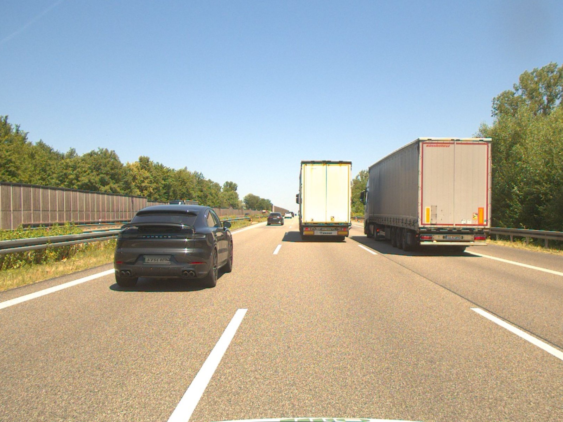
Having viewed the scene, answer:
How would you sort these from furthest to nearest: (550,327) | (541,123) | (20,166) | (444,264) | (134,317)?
1. (20,166)
2. (541,123)
3. (444,264)
4. (134,317)
5. (550,327)

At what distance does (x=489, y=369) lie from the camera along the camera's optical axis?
5.54m

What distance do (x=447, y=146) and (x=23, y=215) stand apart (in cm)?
4811

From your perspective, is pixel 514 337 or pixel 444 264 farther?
pixel 444 264

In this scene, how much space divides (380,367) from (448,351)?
1030mm

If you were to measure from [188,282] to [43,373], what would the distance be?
3.94 metres

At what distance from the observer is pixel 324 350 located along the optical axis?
20.6ft

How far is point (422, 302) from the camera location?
31.9 feet

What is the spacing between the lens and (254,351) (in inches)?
247

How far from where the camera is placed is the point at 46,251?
16318mm

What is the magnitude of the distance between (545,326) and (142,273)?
19.6ft

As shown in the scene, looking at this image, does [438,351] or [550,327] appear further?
[550,327]

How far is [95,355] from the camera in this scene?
6.17 m

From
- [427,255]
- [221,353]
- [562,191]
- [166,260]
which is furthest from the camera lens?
[562,191]

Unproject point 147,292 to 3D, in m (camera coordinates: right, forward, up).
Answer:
(-2.15, 9.22, -1.24)

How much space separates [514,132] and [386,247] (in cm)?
1406

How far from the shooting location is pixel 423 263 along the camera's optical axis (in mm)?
16734

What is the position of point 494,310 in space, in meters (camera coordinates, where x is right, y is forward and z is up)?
(3.37, 8.90, -1.50)

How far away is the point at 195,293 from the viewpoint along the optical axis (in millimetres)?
9611

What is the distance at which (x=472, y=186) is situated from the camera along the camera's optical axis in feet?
61.6

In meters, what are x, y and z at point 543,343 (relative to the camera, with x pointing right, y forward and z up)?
(3.08, 6.61, -1.48)

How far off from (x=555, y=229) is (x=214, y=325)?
23561 mm

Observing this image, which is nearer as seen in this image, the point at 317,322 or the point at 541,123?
the point at 317,322
